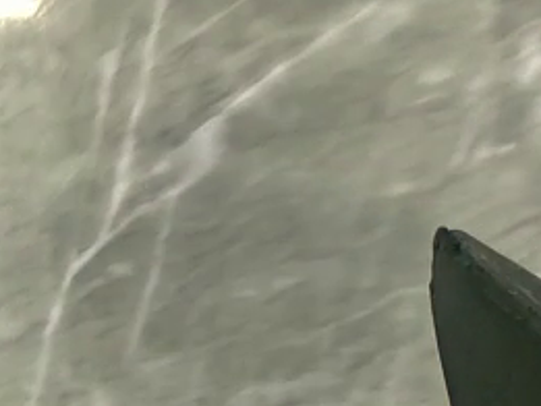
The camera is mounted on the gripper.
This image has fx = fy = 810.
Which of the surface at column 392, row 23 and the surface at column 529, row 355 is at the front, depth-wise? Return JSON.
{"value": "surface at column 529, row 355"}
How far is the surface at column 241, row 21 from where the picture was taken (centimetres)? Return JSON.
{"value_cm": 29.0}
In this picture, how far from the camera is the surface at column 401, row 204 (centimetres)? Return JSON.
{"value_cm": 31.8}
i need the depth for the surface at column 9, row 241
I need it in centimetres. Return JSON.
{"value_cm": 28.2}
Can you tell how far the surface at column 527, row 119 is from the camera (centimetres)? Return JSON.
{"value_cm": 32.6}
